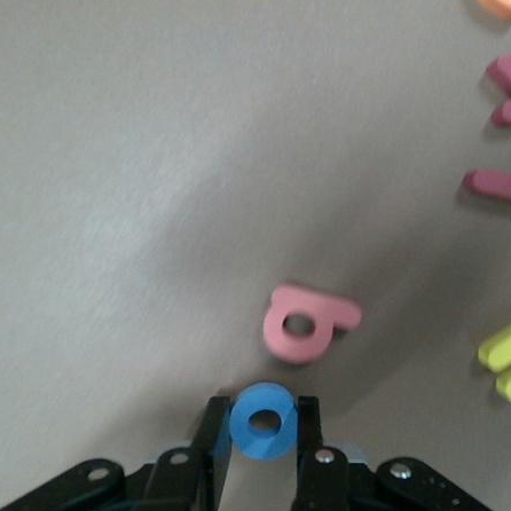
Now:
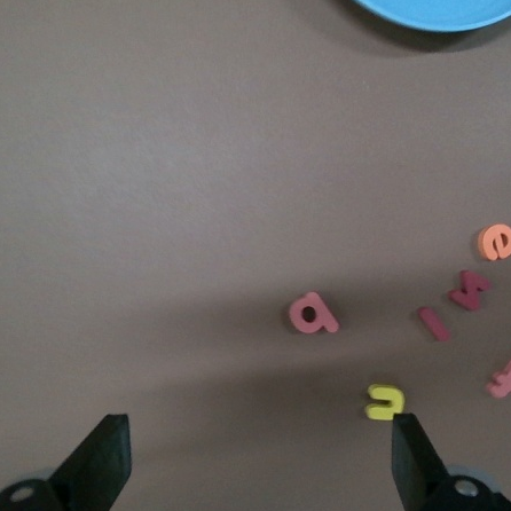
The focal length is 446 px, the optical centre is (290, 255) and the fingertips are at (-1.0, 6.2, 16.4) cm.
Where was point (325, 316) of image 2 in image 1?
[328, 309]
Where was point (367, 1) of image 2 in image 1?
out of view
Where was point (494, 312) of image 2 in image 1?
out of view
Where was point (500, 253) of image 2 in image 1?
out of view
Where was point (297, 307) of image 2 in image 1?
[271, 327]
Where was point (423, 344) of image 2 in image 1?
out of view
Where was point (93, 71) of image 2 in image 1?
out of view
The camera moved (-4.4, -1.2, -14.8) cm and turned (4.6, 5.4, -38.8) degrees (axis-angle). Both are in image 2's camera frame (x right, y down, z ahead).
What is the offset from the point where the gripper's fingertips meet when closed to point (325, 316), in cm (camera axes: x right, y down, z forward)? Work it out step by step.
Match in image 1: (328, 309)
Lens distortion: small
Corrected for the turn = (328, 309) rotated by (-4.6, -5.4, 38.8) degrees = (235, 341)
Shift in x = 235 - 325 = -90 px
Pixels from centre = 235 - 290 = -55 px
Depth = (focal length * move right - pixels from centre * move ahead) / shift = (446 * (-4.4) - (-55) * (-14.8)) / (-90) = (-1962.4 - 814) / (-90) = -2776.4 / (-90) = 30.8 cm
Right of the camera = (x - centre x) * depth / focal length = (325 - 290) * 30.8 / 446 = 2.4 cm
Down from the camera = (y - centre y) * depth / focal length = (316 - 255) * 30.8 / 446 = 4.2 cm
From the fingertips = (right, down, depth) - fingertips = (2.4, 4.2, 30.8) - (-1.0, 6.2, 16.4) = (3.4, -2.0, 14.4) cm
Between the fingers? no
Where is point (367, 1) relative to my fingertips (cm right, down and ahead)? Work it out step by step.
Match in image 1: out of view, so can't triangulate
Estimated depth ~ 27.8 cm
Right of the camera ~ 4.9 cm
Down from the camera ~ -16.0 cm
From the fingertips = (right, down, depth) - fingertips = (4.9, -16.0, 27.8) - (-1.0, 6.2, 16.4) = (5.9, -22.2, 11.4) cm
Between the fingers? no
